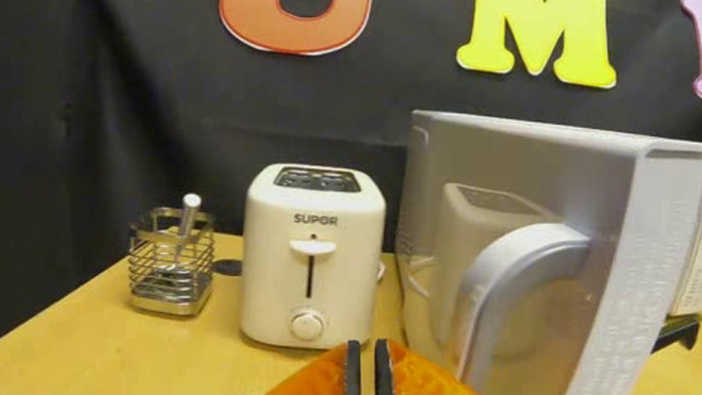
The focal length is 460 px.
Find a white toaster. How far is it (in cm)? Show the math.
Position in the image: (314, 204)
Endpoints: (244, 251), (379, 262)
Span in the image = √((379 - 244)² + (262 - 251)²) = 135 px
Physical span ≈ 11.2 cm
Distance = focal length · physical span / span in the image = 460 · 11.2 / 135 = 38.2 cm
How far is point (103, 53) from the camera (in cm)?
69.6
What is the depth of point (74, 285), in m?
0.694
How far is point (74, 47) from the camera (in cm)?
66.1
